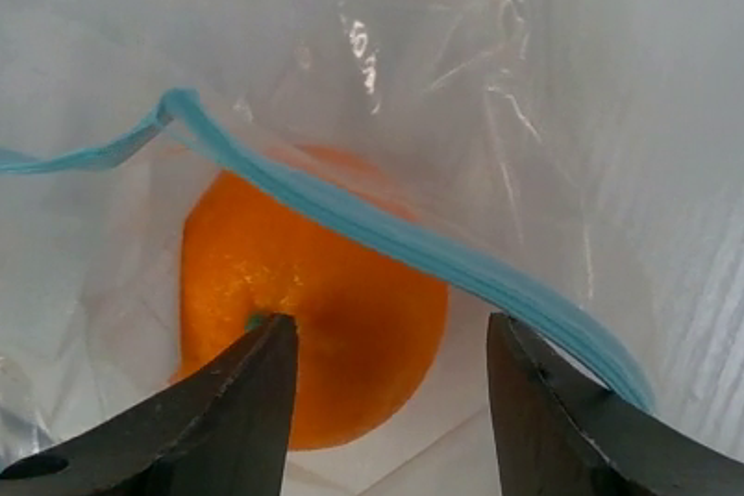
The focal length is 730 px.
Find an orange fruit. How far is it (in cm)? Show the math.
Location: (317, 315)
Edges: (182, 270), (413, 390)
Size in the image = √((413 - 182)² + (390 - 270)²) = 260 px
True size ≈ 6.0 cm
Depth = focal length · true size / size in the image = 730 · 6.0 / 260 = 16.8 cm
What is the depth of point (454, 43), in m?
0.211
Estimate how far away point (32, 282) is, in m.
0.248
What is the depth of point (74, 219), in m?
0.243
